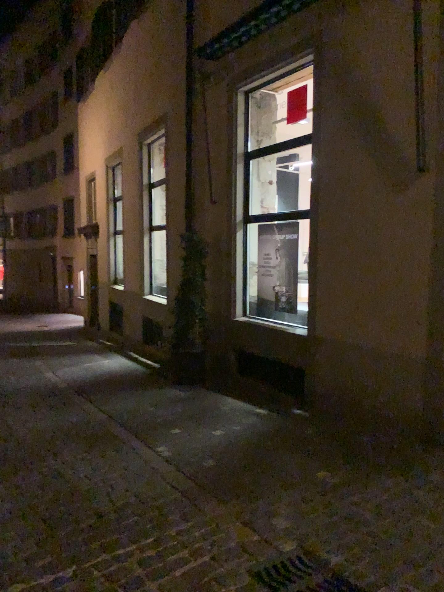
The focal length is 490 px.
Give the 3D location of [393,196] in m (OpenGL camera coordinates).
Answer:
(1.53, 0.83, -4.38)

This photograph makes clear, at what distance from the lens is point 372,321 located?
4.64 m

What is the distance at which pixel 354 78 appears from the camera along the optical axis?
15.5 feet

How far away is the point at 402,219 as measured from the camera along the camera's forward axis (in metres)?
4.30

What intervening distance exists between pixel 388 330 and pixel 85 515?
2.93 metres

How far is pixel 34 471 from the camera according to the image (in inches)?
154

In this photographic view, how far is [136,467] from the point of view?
13.3ft

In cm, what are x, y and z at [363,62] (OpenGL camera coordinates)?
(134, 214, -464)

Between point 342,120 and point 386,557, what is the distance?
3.82 m

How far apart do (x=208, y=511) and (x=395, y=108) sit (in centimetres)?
363

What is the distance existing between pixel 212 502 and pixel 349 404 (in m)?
2.00

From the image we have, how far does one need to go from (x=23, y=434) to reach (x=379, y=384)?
3373 millimetres

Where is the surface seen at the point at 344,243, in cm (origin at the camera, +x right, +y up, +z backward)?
(122, 46, -487)

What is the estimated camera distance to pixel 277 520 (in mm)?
3131

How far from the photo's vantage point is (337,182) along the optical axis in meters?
4.91

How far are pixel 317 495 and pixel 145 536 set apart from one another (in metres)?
1.21

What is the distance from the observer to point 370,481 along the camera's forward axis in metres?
3.61

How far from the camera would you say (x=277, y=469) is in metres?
3.91
